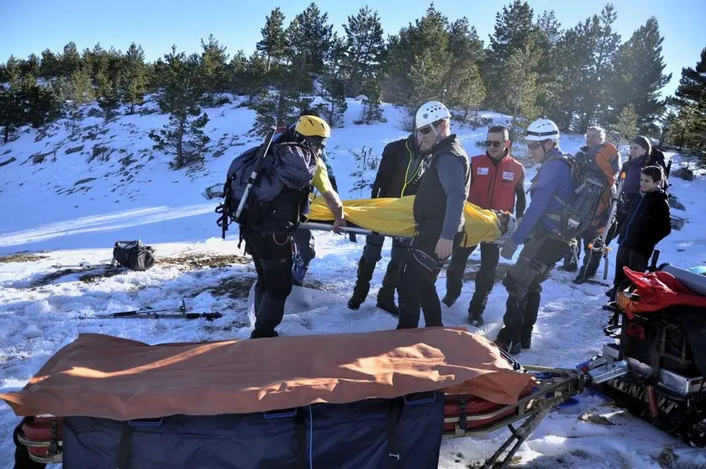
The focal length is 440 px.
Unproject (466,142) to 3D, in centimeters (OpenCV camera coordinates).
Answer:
(690, -558, 2647)

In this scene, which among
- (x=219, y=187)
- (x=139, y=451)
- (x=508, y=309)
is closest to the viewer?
(x=139, y=451)

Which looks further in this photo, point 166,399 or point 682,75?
point 682,75

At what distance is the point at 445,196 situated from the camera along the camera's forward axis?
3.78 m

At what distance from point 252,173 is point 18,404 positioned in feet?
7.26

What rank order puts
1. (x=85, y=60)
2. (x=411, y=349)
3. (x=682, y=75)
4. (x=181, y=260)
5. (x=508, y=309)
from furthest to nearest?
1. (x=85, y=60)
2. (x=682, y=75)
3. (x=181, y=260)
4. (x=508, y=309)
5. (x=411, y=349)

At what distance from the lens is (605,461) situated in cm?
288

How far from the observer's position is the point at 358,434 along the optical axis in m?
2.33

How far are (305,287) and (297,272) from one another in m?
0.22

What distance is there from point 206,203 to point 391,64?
21757 millimetres

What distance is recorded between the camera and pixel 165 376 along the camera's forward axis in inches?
99.1

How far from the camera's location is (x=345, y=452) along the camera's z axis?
2.31 metres

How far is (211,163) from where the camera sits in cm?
2852

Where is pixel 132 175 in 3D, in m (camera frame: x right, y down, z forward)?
(-15.06, -4.04, 29.80)

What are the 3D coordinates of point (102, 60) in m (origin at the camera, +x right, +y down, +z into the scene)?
(-32.41, -22.42, 56.41)

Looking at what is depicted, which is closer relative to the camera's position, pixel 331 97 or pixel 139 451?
pixel 139 451

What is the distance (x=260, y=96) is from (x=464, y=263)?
24.8 meters

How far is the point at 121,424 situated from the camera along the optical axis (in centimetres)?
218

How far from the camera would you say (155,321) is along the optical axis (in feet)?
16.4

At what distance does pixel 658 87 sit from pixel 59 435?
135 feet

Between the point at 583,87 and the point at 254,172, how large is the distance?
37360 millimetres

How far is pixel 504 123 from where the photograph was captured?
28969 mm

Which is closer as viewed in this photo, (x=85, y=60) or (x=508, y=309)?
(x=508, y=309)
